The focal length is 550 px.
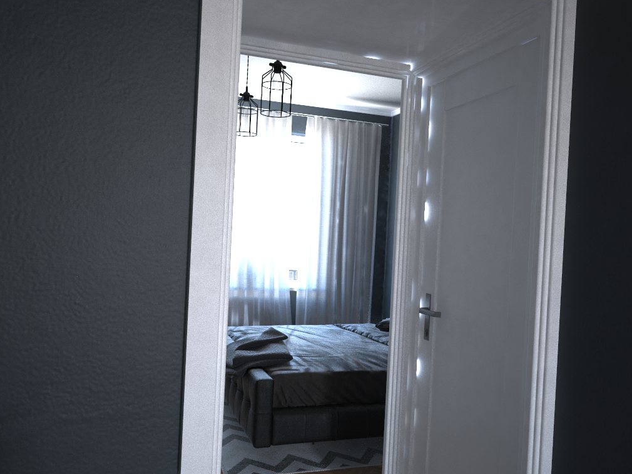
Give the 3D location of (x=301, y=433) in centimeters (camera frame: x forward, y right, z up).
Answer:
(331, -9, -118)

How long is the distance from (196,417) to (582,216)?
124 centimetres

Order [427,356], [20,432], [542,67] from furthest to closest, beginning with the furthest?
1. [427,356]
2. [542,67]
3. [20,432]

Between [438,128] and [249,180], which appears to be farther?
[249,180]

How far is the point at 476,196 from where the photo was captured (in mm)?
2215

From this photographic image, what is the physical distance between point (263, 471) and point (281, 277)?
3012 millimetres

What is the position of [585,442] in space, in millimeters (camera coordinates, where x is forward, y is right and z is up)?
(1605, 784, -597)

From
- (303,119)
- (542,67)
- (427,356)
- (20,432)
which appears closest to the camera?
(20,432)

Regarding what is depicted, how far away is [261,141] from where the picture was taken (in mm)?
6105

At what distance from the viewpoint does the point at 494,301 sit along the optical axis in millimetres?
2077

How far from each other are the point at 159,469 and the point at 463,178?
1.60 m

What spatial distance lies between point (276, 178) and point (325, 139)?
2.34ft

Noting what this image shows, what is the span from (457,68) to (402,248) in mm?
833

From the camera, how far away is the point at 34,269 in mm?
1268

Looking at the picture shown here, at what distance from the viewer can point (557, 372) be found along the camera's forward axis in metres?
1.72

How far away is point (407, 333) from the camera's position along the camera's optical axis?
2.60 meters

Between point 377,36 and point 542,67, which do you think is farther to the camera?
point 377,36

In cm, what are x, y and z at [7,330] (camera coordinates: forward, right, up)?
(125, -70, -21)

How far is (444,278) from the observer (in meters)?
2.40

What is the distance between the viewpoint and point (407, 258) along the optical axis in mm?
2604

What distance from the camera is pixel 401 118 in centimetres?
264

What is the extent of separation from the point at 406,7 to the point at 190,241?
1207 millimetres

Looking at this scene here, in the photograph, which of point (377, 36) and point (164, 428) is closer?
point (164, 428)
